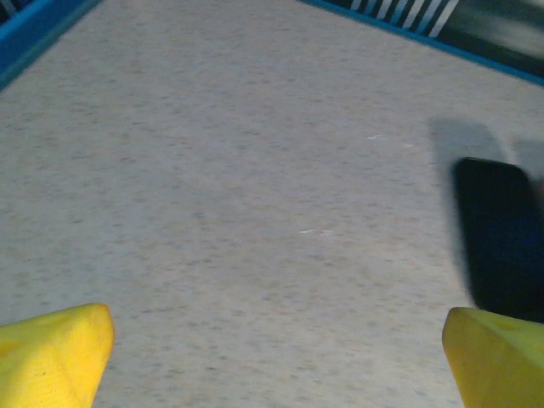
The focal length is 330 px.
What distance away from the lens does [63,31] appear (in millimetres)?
357

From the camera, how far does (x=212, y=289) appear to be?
243 millimetres

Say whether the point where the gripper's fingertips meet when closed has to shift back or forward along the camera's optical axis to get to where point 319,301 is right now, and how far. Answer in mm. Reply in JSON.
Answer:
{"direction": "forward", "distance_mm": 156}

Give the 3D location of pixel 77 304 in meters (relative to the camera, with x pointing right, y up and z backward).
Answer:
(-0.137, -0.071, -0.231)

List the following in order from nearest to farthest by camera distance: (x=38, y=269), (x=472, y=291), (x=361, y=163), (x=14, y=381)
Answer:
(x=14, y=381) → (x=38, y=269) → (x=472, y=291) → (x=361, y=163)

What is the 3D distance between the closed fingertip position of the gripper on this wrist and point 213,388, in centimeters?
15.3

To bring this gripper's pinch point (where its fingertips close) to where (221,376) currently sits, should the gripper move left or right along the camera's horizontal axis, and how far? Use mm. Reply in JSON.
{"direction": "left", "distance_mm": 35}

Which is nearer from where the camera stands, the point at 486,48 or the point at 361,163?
the point at 361,163

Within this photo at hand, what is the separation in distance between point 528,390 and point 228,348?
0.626ft

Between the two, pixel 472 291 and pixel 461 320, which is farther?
pixel 472 291

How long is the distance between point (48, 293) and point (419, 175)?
12.69 inches

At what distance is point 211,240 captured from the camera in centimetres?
26.0

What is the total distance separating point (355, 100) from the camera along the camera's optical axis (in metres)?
0.353

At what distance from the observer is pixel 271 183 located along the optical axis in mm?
292

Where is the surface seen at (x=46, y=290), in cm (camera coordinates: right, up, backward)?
(-15.7, -6.0, -22.8)

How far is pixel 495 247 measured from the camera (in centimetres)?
27.9

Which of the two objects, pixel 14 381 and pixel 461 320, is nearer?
pixel 14 381

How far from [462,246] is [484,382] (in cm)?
23.9

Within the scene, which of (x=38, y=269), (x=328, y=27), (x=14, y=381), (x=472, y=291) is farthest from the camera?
(x=328, y=27)

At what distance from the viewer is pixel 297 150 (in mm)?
312

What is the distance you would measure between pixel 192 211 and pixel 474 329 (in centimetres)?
22.3

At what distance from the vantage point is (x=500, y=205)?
301 mm

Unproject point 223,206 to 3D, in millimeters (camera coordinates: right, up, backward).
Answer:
(-40, -3, -275)

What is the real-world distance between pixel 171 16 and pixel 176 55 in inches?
2.69

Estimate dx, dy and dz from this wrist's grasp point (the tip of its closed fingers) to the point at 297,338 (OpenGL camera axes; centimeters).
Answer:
(1.7, -6.2, -14.1)

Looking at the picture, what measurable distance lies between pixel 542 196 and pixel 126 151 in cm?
39.3

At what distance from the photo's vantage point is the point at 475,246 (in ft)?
0.909
